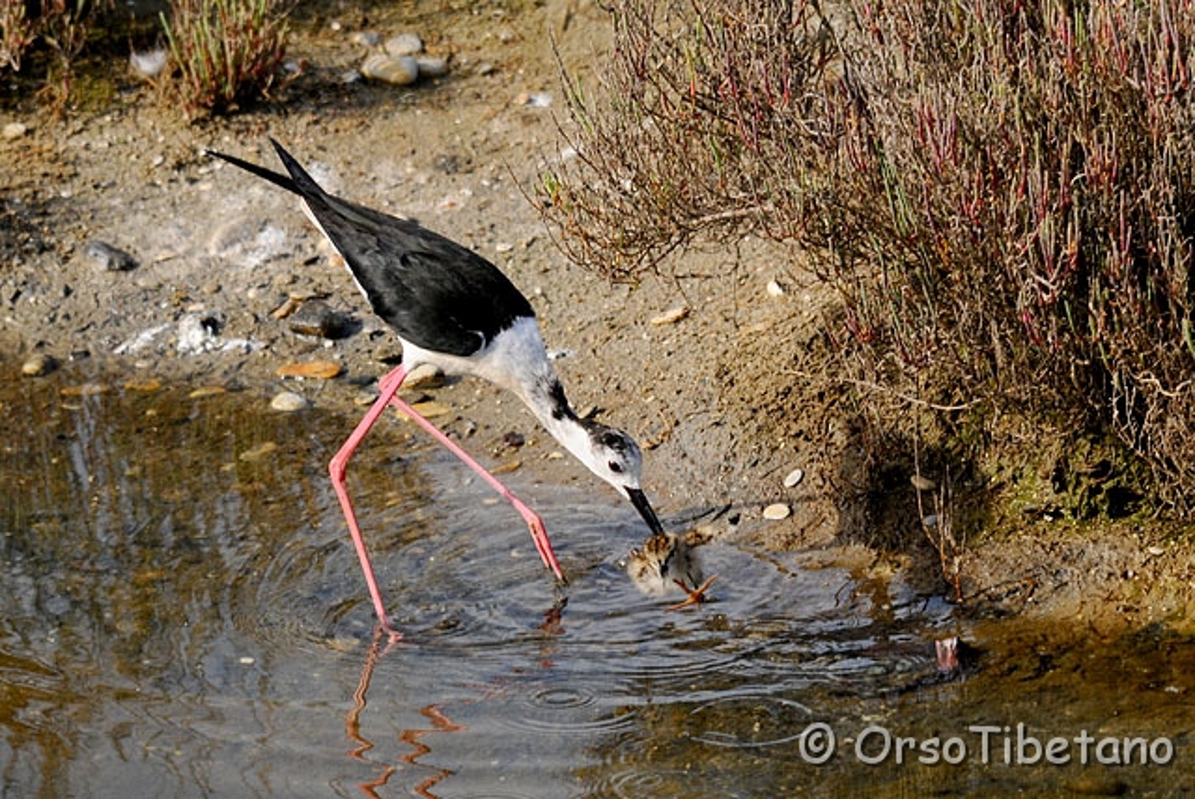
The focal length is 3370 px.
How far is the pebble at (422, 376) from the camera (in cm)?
1258.6
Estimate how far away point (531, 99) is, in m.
15.008
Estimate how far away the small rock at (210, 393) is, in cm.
1260.9
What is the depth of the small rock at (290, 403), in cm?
1239.8
